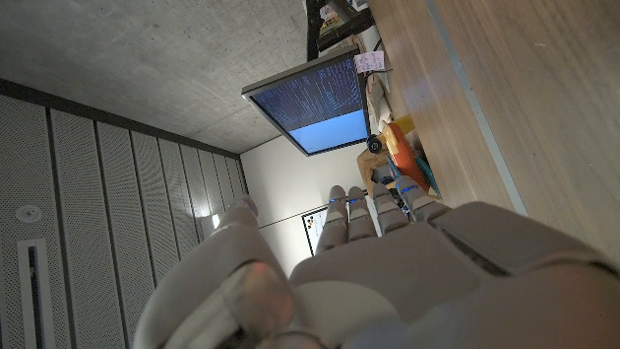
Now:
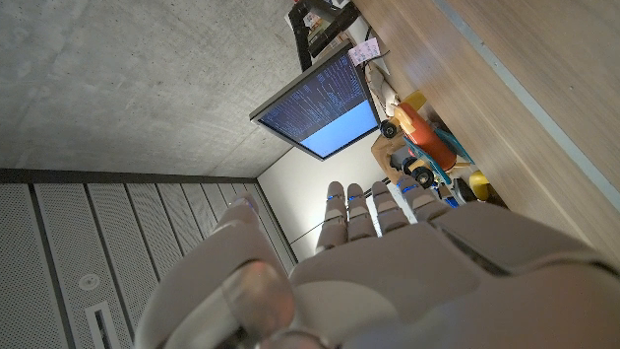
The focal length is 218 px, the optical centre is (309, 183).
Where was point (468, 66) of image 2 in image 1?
[455, 106]
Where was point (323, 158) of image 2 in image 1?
[308, 153]
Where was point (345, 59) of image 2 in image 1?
[350, 63]
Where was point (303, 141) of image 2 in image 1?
[292, 131]
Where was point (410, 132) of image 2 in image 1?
[394, 153]
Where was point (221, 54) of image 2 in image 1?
[230, 18]
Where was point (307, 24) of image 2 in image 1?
[323, 16]
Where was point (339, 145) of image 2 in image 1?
[326, 145]
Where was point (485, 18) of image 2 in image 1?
[478, 65]
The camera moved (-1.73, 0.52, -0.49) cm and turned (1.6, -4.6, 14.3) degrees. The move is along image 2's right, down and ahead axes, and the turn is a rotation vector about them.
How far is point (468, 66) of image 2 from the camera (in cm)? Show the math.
Match in image 1: (455, 106)
Lens distortion: small, but non-square pixels can throw off triangulation
Depth by eye ≈ 28.4 cm
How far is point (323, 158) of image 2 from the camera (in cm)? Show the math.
Match in image 1: (308, 153)
Lens distortion: small
With the camera's turn undone = (308, 153) rotated by (-1.6, 4.6, -14.3) degrees = (319, 158)
Disparity in x = 319 - 323 = -4 px, too small to triangulate
Depth by eye ≈ 118.4 cm
